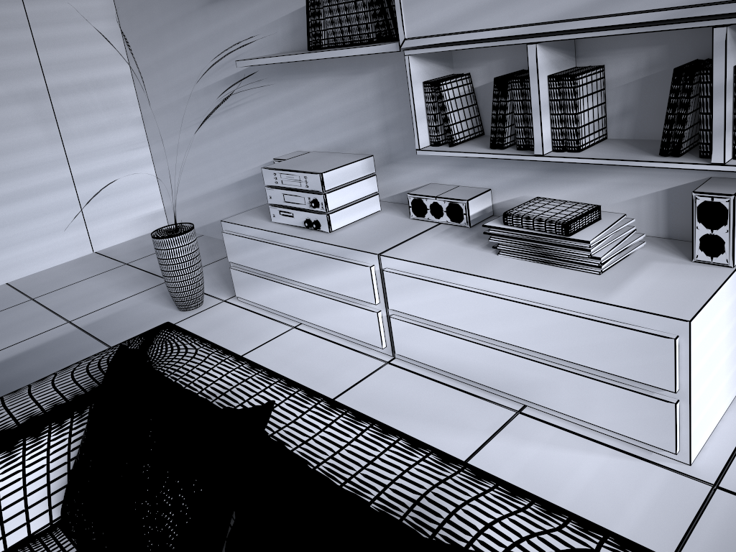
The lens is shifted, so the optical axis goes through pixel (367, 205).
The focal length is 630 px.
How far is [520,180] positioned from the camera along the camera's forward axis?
2.55 meters

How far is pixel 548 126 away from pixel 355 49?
0.89 m

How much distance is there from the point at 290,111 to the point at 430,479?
264 cm

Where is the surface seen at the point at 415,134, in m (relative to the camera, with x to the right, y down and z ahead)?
(0.19, -0.28, 2.50)

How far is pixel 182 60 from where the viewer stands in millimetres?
4112

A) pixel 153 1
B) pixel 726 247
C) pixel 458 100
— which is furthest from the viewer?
pixel 153 1

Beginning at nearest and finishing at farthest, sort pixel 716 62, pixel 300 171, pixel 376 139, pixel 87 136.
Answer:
pixel 716 62, pixel 300 171, pixel 376 139, pixel 87 136

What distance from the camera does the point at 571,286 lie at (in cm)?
194

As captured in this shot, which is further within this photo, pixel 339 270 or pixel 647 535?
pixel 339 270

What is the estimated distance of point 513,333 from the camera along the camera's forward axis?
2054mm

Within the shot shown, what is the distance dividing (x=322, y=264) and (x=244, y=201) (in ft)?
5.10

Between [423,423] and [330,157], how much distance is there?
4.42 ft

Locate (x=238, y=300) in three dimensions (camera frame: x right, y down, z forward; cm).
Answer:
(-69, 51, 337)

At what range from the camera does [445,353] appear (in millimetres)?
2314

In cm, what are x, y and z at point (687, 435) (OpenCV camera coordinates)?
(88, 64, 175)

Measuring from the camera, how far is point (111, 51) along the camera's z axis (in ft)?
14.9

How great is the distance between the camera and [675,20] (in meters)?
1.80

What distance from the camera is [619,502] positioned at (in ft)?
5.53

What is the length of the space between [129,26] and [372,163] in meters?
2.55

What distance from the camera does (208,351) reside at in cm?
166

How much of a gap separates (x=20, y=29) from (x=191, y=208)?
63.0 inches

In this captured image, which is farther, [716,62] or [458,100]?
[458,100]

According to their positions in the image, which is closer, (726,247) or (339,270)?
(726,247)
